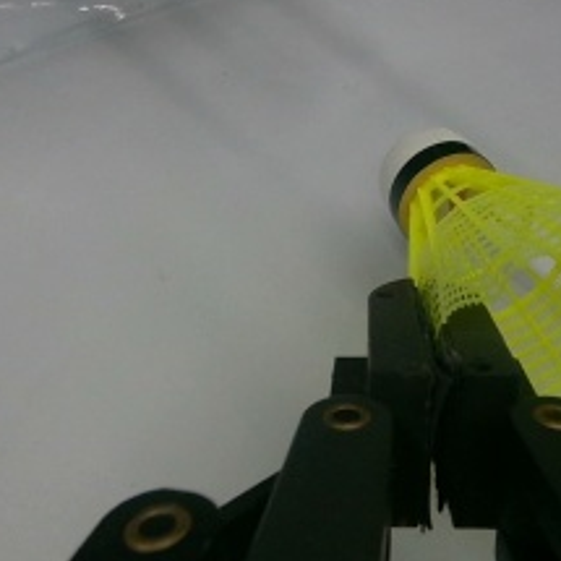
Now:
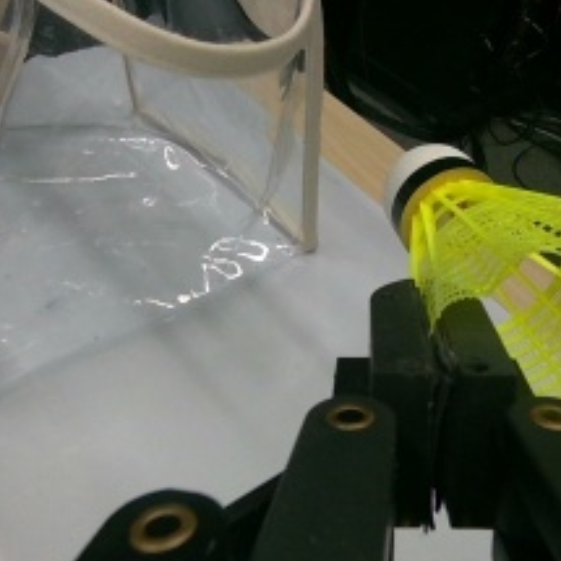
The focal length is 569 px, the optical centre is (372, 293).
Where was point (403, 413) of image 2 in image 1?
on the gripper
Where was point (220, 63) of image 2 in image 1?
out of view
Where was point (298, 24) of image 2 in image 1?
out of view
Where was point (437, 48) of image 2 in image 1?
out of view
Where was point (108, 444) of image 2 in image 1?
[34, 196]
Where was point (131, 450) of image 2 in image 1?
[75, 202]
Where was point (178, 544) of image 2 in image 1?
on the gripper
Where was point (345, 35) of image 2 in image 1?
out of view
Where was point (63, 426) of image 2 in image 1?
out of view
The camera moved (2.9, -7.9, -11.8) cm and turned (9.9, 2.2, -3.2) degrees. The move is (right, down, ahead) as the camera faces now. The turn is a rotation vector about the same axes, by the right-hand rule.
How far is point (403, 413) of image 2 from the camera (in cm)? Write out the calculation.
In image 1: it moves with the camera, so can't triangulate
Depth ≈ 7.8 cm
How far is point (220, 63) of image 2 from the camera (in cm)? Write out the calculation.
In image 1: out of view, so can't triangulate
Depth ≈ 15.8 cm
